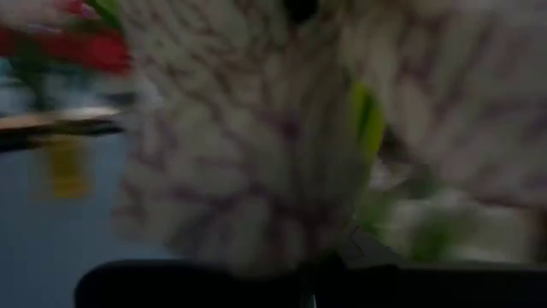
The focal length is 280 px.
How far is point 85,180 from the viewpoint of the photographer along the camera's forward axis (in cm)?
50.9

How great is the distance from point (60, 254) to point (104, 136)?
14.69 inches

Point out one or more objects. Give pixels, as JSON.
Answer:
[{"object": "veined white bloom", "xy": [255, 154]}]

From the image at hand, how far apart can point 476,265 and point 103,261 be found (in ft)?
1.520

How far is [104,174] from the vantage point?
1.826 feet

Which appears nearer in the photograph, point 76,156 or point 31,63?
point 31,63

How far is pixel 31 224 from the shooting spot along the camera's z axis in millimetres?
415

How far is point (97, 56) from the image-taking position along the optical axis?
33.3 centimetres

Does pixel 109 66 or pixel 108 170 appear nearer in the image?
pixel 109 66

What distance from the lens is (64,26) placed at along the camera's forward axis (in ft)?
1.038

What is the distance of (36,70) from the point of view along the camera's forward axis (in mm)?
353

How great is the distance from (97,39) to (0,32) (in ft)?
0.332

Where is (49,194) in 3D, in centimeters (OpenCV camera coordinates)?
(-39.2, 6.7, 47.7)

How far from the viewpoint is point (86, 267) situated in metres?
0.375

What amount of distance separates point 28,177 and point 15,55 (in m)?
0.267

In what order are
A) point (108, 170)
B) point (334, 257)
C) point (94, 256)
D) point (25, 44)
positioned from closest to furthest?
point (334, 257) < point (25, 44) < point (94, 256) < point (108, 170)

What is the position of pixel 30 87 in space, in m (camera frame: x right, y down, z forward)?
(-0.343, -0.095, 0.384)

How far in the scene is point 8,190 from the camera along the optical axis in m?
0.464
